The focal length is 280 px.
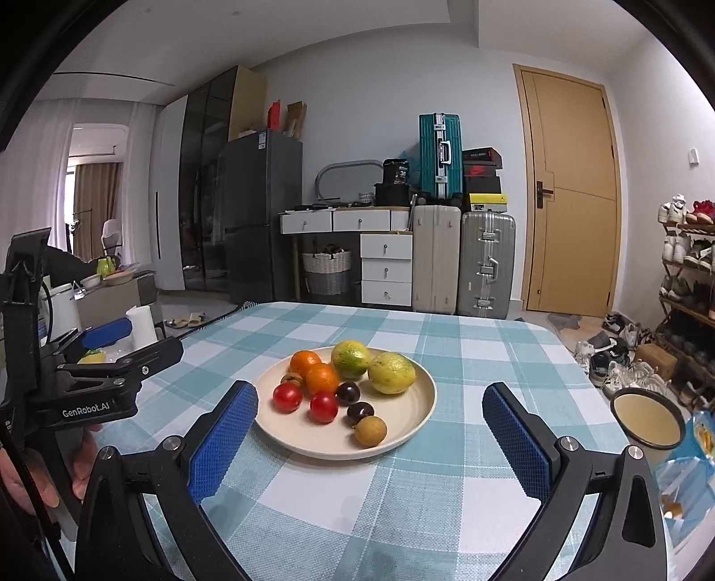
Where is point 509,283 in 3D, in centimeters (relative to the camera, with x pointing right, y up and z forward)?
(86.8, 16.8, 157.4)

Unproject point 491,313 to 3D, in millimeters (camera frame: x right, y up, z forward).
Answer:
(787, -24, 1678)

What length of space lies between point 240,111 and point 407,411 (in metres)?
2.66

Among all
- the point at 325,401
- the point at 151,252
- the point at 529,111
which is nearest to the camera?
the point at 325,401

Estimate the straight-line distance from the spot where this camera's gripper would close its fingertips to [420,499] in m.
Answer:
0.12

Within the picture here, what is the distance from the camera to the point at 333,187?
2.06m

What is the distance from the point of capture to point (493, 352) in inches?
16.05

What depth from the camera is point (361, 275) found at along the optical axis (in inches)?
73.70

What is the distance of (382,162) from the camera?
194.6cm

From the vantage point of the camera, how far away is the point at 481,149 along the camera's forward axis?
153.0 cm

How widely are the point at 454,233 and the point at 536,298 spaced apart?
1024 mm

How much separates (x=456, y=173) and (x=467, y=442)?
5.563 feet

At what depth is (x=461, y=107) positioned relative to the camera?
1666 millimetres

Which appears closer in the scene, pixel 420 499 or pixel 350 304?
pixel 420 499

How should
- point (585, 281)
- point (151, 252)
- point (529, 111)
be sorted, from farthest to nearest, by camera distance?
1. point (151, 252)
2. point (585, 281)
3. point (529, 111)

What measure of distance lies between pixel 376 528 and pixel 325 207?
1.85 meters

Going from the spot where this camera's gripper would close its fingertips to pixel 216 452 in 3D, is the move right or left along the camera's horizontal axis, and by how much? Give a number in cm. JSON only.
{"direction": "left", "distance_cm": 5.1}

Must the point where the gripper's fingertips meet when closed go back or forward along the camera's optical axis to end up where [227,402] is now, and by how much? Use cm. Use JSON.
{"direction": "back", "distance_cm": 4.3}

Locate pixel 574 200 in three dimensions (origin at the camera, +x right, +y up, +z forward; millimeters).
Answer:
(1644, 886, 1649)

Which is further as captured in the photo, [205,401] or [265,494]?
[205,401]

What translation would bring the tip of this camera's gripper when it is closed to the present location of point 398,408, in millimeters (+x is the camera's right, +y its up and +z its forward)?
(28, -67, 148)

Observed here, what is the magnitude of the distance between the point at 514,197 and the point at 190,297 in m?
3.10

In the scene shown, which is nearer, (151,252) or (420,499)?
(420,499)

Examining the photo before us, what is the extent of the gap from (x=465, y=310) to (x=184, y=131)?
310.8cm

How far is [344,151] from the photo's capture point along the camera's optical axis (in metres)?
2.01

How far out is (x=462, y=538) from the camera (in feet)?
0.44

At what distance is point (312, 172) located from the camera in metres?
2.13
